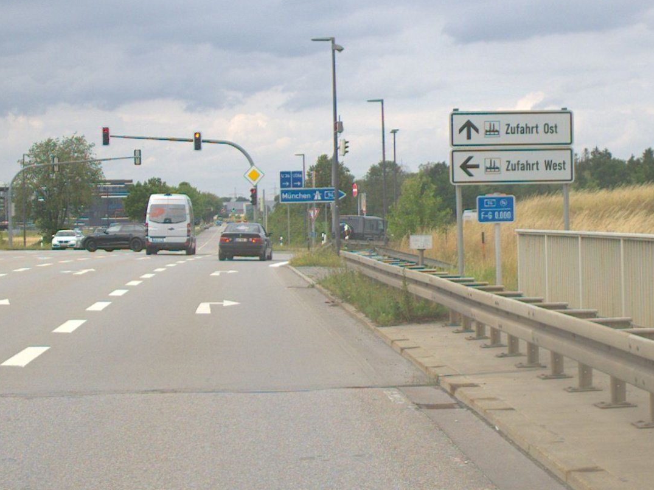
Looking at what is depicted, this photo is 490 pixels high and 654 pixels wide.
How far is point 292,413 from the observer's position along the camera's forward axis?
52.8 ft

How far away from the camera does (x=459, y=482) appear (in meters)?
11.8

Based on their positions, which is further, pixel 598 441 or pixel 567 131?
pixel 567 131

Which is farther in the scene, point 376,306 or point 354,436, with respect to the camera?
point 376,306

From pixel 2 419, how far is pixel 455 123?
14.5m

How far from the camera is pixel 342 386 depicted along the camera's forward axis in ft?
61.3

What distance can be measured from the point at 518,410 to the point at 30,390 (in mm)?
4898

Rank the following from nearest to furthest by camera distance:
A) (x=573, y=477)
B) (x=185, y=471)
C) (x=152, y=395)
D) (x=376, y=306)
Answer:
(x=573, y=477) → (x=185, y=471) → (x=152, y=395) → (x=376, y=306)

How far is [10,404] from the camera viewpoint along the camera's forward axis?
659 inches

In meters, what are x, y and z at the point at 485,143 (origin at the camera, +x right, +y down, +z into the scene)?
(2.20, -1.40, 29.04)

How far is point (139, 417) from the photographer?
51.1ft

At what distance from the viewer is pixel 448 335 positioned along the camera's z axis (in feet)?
81.7

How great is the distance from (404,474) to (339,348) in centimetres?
1189

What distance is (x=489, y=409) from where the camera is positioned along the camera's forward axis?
15376 mm

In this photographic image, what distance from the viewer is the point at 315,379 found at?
19.5m

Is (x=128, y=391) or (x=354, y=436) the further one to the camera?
(x=128, y=391)

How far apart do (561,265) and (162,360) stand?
4975 millimetres

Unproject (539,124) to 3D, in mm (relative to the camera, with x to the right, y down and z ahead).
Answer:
(2955, -1670, 29081)

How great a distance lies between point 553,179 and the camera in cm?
2909

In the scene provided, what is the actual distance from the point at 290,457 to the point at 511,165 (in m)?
16.3

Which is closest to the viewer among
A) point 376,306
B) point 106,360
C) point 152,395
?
point 152,395

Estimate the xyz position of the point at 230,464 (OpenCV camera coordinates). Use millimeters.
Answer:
(-586, 1331, 12749)

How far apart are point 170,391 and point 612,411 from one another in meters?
4.58
